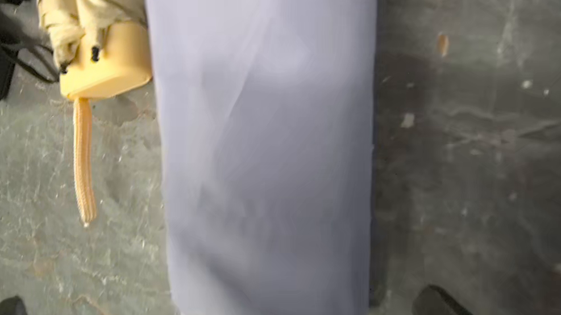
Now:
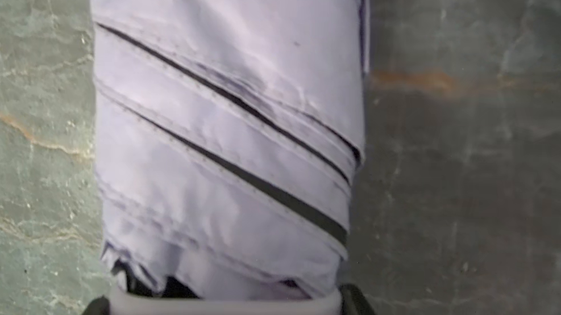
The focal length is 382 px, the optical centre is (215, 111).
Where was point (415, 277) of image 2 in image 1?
out of view
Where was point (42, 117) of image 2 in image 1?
out of view
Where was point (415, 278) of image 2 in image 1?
out of view
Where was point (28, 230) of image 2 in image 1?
out of view
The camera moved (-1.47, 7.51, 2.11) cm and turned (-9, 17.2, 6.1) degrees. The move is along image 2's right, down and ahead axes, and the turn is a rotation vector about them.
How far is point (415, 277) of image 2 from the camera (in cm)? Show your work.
In image 1: out of view, so can't triangulate
Estimated depth ≈ 12.1 cm
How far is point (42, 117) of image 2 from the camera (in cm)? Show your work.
In image 1: out of view, so can't triangulate
Estimated depth ≈ 16.2 cm
